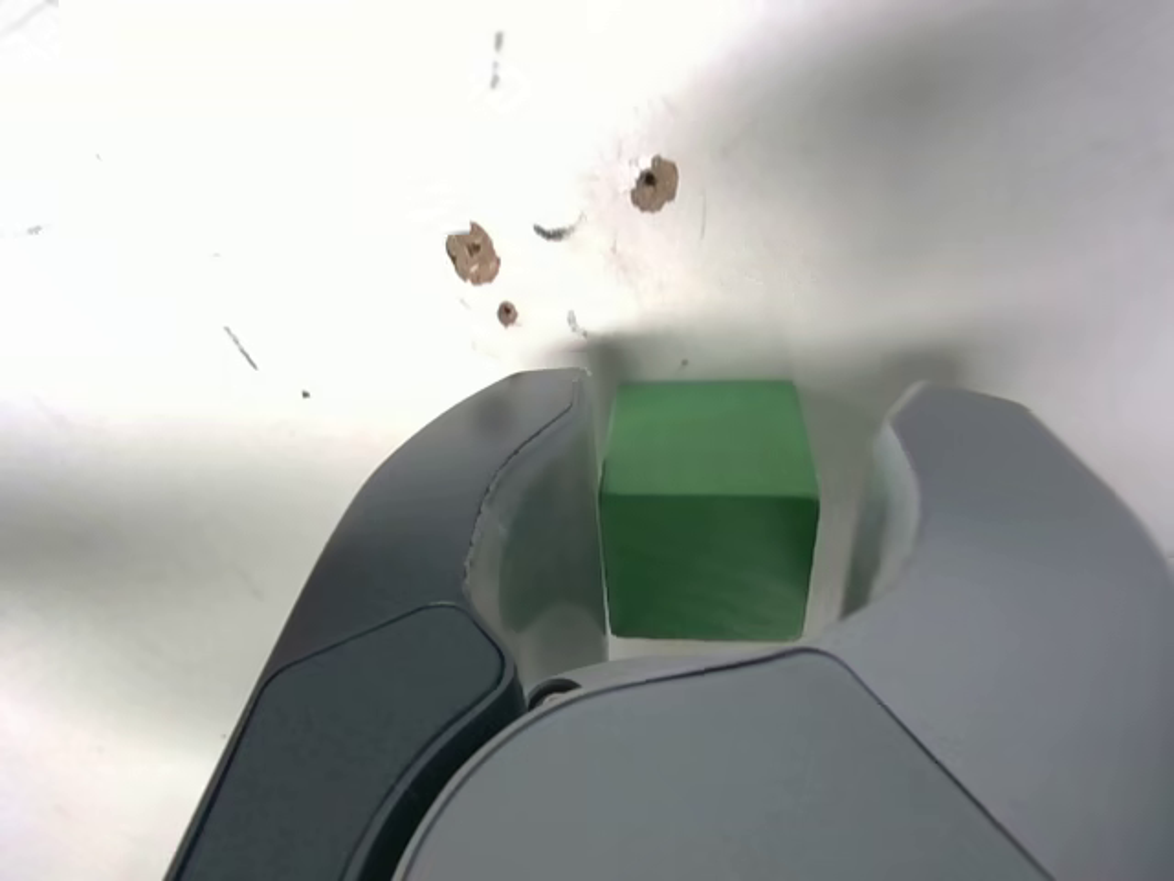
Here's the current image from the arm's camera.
Not the length, the width: how wide is the green cube?
3.6 centimeters

